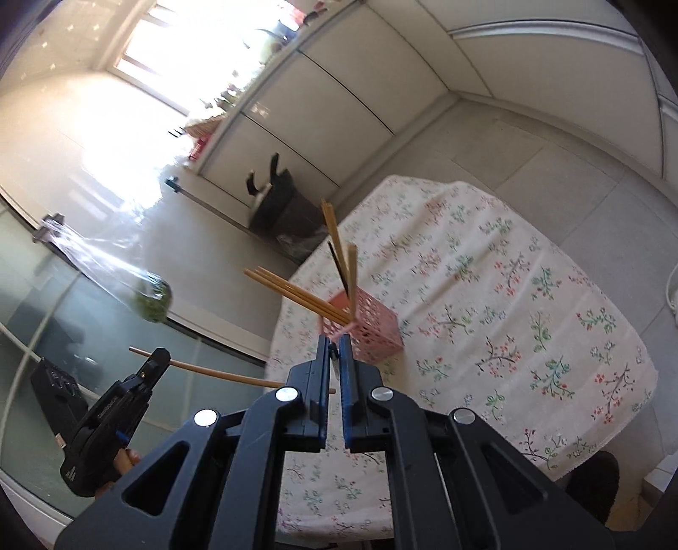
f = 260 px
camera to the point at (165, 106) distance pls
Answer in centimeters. 130.8
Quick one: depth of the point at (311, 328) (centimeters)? 56.0
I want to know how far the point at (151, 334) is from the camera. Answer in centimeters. 49.4
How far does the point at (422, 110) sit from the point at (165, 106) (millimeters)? 1767
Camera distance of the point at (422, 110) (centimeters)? 106.2
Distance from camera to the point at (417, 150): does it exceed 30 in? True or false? True.
